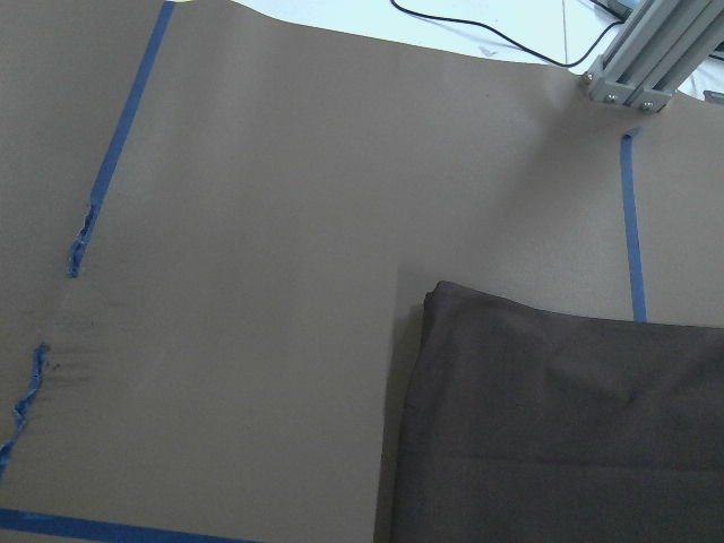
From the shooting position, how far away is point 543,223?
405mm

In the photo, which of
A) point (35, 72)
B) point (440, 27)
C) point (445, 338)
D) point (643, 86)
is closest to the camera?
point (445, 338)

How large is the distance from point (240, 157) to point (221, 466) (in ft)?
0.715

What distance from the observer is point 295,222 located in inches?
14.96

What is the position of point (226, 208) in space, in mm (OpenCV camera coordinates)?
(-97, -47, 377)

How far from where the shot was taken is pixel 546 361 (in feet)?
1.187

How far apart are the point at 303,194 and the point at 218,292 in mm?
96

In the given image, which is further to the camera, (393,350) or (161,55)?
(161,55)

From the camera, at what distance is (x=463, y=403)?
13.47 inches

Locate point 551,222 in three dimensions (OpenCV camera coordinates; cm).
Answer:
(14.6, -4.0, 40.6)

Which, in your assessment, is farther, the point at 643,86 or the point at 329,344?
the point at 643,86

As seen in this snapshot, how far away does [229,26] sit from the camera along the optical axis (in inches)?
17.40

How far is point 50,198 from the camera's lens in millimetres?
364

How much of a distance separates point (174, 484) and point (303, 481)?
0.075 m

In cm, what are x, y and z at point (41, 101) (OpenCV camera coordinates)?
(-24.1, -13.0, 39.3)

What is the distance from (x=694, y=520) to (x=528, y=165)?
27.2 centimetres

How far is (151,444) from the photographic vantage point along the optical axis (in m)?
0.312

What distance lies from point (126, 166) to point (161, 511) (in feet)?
0.771

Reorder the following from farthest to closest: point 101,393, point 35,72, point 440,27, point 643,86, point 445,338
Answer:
point 440,27 > point 643,86 > point 35,72 > point 445,338 > point 101,393

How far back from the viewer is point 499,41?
61.7 centimetres

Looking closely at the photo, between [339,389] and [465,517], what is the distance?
10.7 centimetres

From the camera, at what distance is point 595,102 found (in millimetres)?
456

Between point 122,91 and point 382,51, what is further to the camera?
point 382,51
